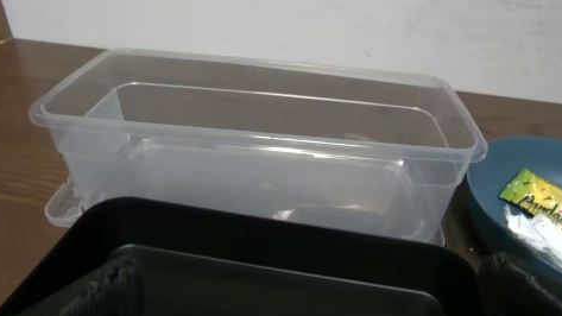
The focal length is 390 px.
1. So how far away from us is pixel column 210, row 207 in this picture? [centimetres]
Close to 31.4 cm.
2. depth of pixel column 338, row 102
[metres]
0.374 m.
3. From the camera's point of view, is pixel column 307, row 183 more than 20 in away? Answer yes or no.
no
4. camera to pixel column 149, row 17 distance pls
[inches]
That's 23.7 in.
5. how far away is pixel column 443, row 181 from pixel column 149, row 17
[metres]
That's roughly 0.519 m.
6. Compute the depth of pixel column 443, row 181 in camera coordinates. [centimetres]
The camera is 26.6 cm from pixel column 443, row 181.
